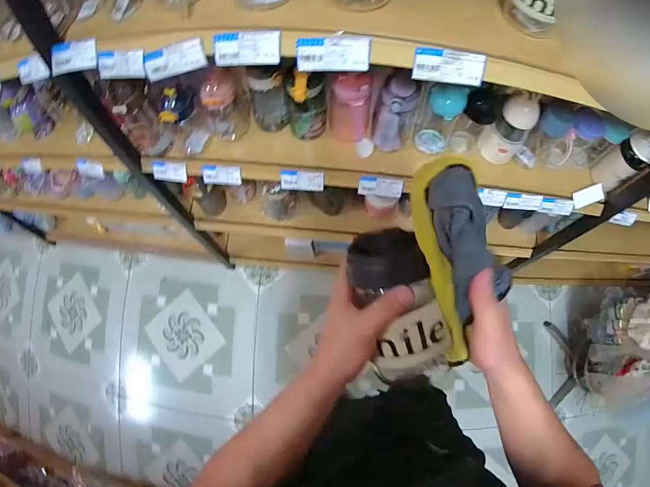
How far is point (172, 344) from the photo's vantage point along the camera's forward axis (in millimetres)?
1337

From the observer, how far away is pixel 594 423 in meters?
1.086

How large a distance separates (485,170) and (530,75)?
285mm

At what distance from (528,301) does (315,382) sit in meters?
1.293

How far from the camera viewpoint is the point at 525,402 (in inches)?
11.82

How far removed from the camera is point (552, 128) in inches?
21.58

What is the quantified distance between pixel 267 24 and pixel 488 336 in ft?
1.387

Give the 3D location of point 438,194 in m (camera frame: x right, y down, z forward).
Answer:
(0.082, -0.036, 0.271)

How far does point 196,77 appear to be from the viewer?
1.909 ft

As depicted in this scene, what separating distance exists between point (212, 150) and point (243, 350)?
0.866m

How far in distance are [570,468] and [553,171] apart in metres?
0.564

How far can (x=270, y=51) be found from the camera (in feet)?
1.263

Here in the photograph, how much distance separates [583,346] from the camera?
1.102 metres

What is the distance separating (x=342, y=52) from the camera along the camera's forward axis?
0.373 meters

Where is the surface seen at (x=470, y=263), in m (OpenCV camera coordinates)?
(0.108, 0.015, 0.273)

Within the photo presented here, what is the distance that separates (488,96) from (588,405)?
4.064ft

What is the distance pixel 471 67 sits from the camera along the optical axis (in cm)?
36.8

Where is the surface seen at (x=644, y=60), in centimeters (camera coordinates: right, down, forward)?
(42.4, -25.8, 34.6)
